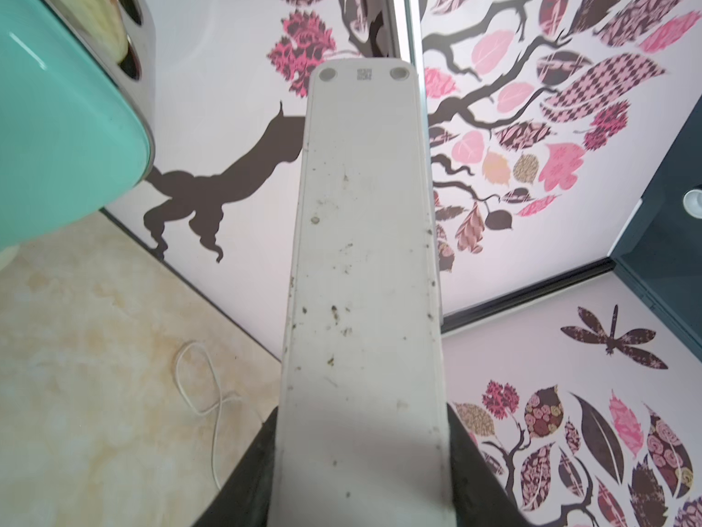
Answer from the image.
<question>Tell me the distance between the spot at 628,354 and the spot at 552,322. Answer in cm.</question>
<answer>16.7 centimeters</answer>
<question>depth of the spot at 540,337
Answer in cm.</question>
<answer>82.8 centimeters</answer>
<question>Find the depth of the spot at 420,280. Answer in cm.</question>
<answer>8.7 centimeters</answer>
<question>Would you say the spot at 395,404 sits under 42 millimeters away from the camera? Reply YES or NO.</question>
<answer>NO</answer>
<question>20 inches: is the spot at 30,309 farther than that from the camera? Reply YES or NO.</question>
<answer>NO</answer>
